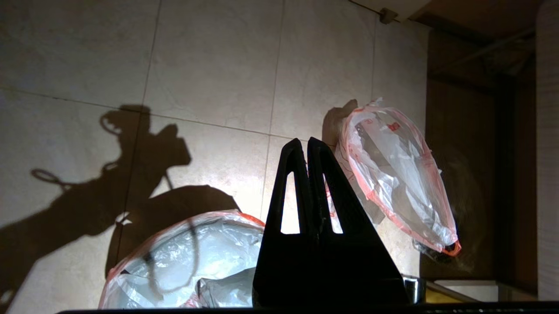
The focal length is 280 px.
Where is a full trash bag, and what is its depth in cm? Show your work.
Position in the image: (397, 174)
Edges: (359, 107), (434, 250)
Span in pixels = √((434 - 359)² + (250 - 107)²) = 161 px
True span ≈ 34.9 cm
Depth = focal length × true span / span in pixels = 280 × 34.9 / 161 = 60.7 cm
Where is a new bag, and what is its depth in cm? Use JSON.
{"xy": [174, 261], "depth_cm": 40.2}
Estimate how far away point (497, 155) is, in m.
1.016
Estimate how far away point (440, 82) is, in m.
0.975
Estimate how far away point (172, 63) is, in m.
0.692
